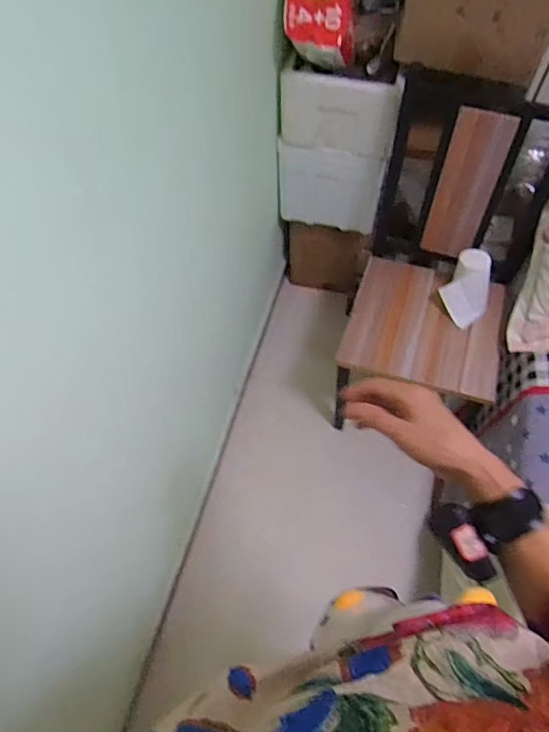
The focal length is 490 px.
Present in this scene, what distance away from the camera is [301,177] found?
1494mm

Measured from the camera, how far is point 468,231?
1.273 m

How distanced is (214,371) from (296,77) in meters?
0.806

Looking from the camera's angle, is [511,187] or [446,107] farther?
[511,187]

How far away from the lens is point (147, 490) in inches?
47.20

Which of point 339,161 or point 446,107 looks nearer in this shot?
point 446,107

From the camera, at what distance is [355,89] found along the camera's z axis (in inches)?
49.10

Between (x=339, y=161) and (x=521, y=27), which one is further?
(x=339, y=161)

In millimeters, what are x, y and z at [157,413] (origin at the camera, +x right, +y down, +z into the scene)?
(-303, 124, 1283)

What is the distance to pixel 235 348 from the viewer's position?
1.565m

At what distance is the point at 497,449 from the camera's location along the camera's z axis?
115.1cm

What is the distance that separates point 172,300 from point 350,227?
0.633m

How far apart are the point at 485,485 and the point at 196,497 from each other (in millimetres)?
1058

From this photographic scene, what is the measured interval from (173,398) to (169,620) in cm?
58.9

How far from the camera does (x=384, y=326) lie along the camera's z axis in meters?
1.276

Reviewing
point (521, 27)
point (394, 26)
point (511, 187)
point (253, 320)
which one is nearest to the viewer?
point (521, 27)

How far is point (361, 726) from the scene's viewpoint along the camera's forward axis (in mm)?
234

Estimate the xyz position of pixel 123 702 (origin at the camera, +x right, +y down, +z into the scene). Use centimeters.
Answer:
(-31.7, 70.4, 100.6)

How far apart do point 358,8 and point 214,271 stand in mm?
736

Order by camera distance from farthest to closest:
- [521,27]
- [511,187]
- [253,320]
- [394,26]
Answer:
[253,320]
[511,187]
[394,26]
[521,27]

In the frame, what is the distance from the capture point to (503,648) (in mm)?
283

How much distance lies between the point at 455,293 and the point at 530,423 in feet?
1.289

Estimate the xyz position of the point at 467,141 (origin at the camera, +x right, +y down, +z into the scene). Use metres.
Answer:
(0.449, -0.521, 1.159)
